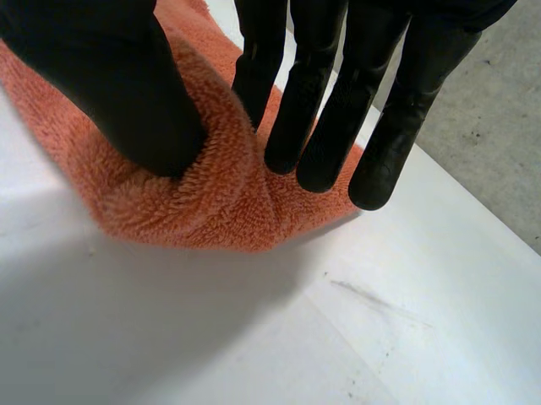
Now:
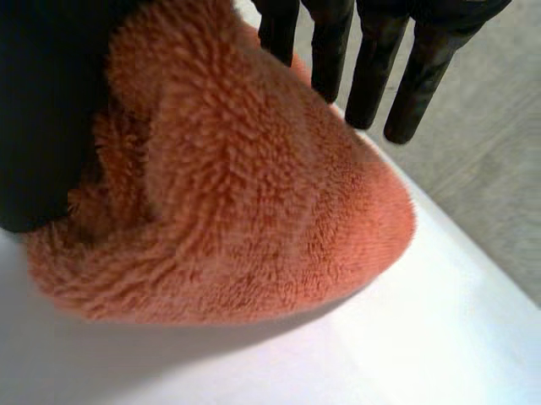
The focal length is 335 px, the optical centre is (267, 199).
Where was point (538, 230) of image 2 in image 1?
[454, 110]
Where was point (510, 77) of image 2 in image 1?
out of view
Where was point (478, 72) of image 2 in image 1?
out of view
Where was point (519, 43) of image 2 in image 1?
out of view
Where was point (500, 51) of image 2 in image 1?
out of view
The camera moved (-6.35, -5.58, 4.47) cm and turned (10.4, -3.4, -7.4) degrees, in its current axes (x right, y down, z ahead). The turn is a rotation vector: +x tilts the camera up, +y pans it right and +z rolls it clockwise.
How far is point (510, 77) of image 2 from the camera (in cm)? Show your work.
In image 1: out of view, so can't triangulate
Depth ~ 55.5 cm
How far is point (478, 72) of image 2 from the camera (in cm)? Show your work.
In image 1: out of view, so can't triangulate
Depth ~ 58.5 cm
